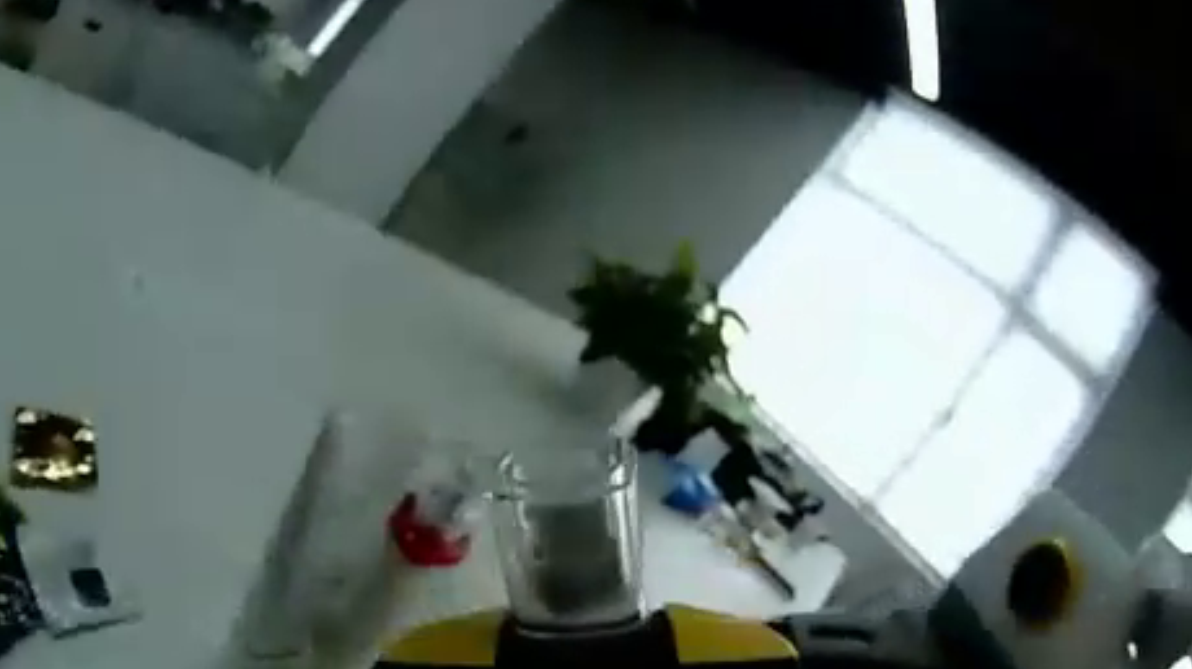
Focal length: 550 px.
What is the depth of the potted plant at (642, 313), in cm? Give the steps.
True span ≈ 32.3 cm
Edges: (608, 262), (701, 400)
Apparent span = √((701 - 608)² + (400 - 262)²) = 166 px
Depth = focal length · true span / apparent span = 550 · 32.3 / 166 = 107.0 cm
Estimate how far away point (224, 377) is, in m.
0.411
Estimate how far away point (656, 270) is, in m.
2.587
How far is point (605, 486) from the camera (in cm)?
9.5
